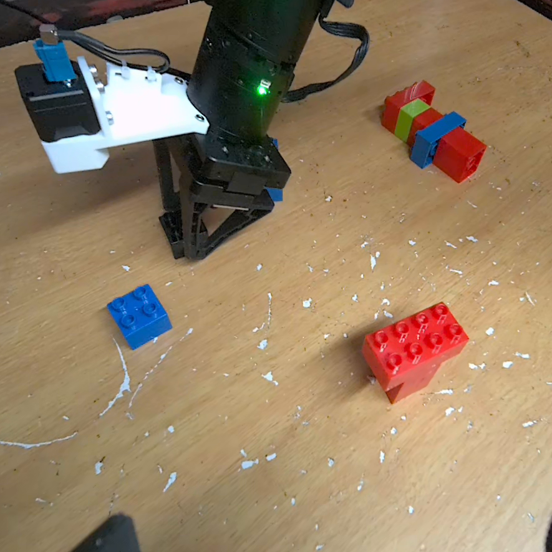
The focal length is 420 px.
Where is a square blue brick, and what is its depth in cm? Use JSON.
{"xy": [136, 310], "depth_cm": 30.3}
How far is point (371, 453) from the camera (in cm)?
28.7
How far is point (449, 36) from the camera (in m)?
0.616
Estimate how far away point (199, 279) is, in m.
0.344
